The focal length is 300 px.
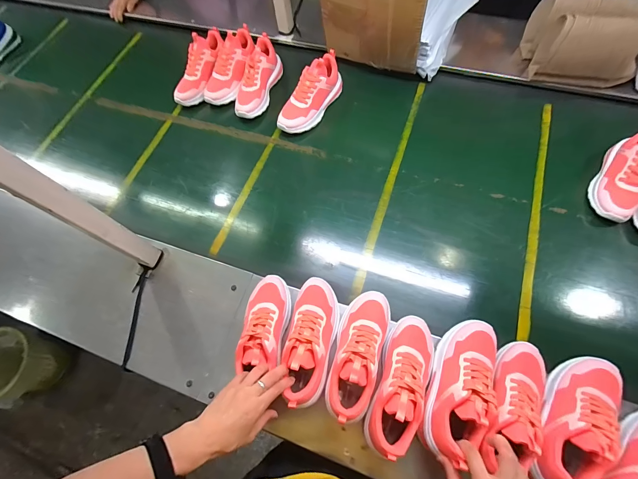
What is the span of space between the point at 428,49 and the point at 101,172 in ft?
3.317

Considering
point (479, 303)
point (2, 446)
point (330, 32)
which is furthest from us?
point (2, 446)

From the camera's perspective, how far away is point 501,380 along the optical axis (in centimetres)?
52.9

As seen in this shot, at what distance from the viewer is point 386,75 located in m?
0.937

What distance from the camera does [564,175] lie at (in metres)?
0.768

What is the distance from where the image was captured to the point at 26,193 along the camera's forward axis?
43.4cm

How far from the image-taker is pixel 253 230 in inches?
30.07

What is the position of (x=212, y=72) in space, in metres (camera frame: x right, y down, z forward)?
(-0.324, -0.508, 0.921)

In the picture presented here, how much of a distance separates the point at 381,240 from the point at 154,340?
55.2cm

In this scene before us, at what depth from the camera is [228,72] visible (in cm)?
92.3

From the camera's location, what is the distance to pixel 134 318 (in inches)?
25.78

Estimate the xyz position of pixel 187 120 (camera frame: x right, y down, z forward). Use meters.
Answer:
(-0.404, -0.366, 0.929)

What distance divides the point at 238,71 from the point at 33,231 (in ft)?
2.727

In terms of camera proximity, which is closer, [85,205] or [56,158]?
[85,205]

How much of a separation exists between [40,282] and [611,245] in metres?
1.710

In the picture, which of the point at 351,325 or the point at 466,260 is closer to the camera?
the point at 351,325

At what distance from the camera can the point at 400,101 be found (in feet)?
2.981

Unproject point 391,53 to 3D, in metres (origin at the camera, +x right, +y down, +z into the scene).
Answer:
(0.202, -0.517, 0.840)

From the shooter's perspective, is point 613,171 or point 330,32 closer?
point 613,171

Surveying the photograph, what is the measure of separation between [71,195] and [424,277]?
2.241 ft

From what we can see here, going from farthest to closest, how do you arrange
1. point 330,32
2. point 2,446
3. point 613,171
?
point 2,446
point 330,32
point 613,171

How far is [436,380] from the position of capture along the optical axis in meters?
0.539

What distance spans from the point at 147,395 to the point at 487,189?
142.9 cm
